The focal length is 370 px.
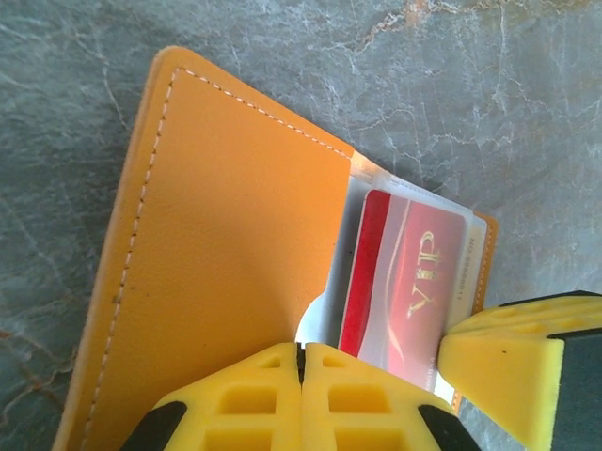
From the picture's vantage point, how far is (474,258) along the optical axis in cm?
14.6

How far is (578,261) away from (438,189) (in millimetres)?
180

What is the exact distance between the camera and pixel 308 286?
0.097 m

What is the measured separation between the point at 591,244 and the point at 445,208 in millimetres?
215

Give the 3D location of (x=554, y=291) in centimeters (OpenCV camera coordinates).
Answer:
(16.4, 4.2, 23.3)

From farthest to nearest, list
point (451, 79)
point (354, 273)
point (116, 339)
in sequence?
point (451, 79)
point (354, 273)
point (116, 339)

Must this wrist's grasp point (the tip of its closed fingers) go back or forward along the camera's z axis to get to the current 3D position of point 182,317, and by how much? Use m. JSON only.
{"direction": "back", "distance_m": 0.017}

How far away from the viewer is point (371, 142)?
0.121 metres

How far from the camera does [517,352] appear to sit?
0.369ft

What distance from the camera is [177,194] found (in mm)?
74

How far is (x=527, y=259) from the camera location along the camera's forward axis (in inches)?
8.03

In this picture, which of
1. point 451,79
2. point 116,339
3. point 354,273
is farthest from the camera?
point 451,79

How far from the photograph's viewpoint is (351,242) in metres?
0.108

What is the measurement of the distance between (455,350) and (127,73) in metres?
0.131

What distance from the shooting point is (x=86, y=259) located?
0.248ft

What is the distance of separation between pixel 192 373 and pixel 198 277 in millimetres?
21

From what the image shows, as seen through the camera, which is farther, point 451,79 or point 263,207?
point 451,79

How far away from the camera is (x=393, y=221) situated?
11.2 centimetres

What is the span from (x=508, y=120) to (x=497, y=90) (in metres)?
0.018

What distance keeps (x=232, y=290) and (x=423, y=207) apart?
0.070 m

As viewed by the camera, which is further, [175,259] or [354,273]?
[354,273]

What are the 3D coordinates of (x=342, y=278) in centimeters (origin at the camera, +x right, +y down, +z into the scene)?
(1.3, 1.5, 10.7)

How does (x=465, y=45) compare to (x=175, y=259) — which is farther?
(x=465, y=45)

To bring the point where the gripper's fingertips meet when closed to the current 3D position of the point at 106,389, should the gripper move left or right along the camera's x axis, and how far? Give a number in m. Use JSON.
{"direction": "left", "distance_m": 0.037}

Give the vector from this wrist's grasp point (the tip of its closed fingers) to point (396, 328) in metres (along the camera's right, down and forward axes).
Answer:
(0.031, -0.002, 0.025)

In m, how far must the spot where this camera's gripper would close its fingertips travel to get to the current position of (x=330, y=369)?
0.019

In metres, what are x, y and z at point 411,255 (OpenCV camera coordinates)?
(0.037, 0.009, 0.119)
